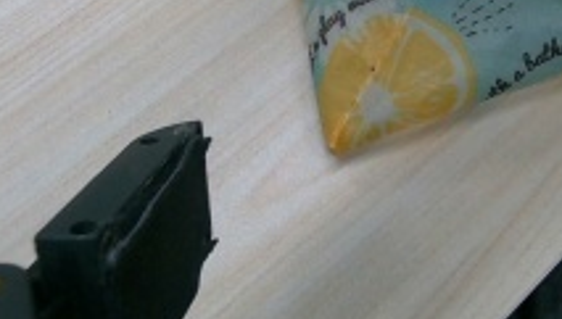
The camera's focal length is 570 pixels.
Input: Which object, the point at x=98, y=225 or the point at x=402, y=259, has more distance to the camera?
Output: The point at x=402, y=259
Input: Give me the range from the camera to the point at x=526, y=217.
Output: 0.157 m
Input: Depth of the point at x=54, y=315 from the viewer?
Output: 0.073 m
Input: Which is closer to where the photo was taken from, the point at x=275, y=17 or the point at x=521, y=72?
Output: The point at x=521, y=72
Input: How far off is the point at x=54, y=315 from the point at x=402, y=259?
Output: 0.104 m
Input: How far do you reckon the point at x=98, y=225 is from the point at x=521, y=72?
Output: 0.128 m
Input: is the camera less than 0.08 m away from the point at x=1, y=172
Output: No
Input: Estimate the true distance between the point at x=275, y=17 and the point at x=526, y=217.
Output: 0.098 m
